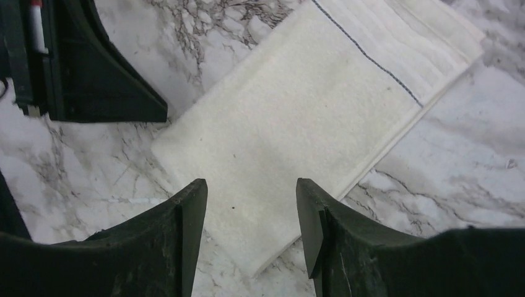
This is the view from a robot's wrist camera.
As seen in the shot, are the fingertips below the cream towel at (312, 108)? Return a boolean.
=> True
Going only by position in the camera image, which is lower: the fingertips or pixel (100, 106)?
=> The fingertips
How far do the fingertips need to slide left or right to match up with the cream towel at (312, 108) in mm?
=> right 55
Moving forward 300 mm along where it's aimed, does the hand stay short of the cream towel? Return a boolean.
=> False
